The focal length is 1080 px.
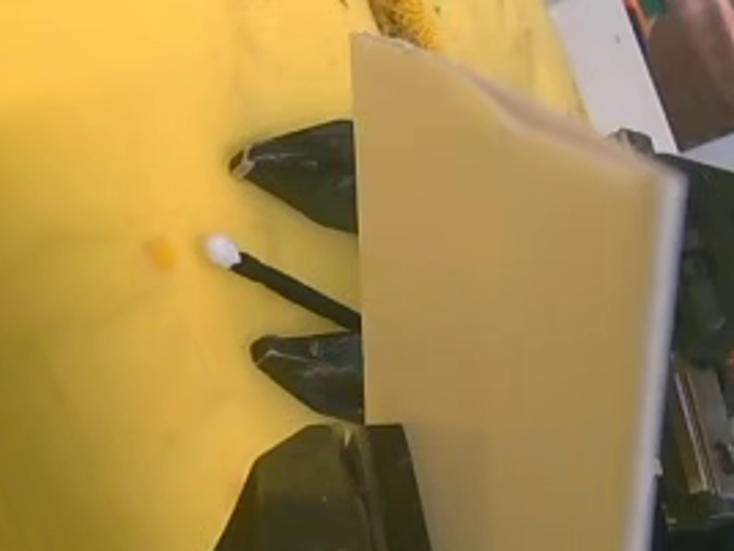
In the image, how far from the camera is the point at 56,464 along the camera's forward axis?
0.402 ft

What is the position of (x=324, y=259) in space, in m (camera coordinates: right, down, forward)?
(-0.008, -0.002, 0.196)

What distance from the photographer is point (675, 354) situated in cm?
19.3

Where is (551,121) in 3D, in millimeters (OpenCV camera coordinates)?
(10, -8, 61)

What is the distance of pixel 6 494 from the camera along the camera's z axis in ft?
0.375

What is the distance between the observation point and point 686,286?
19.5 centimetres

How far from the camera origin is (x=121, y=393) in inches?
5.40

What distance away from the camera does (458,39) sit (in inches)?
11.84

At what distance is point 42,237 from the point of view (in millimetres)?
132

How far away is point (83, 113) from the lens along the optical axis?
0.148 m

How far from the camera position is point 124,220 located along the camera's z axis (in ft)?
0.487

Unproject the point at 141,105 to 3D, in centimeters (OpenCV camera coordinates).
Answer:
(-3.4, -2.5, 16.0)
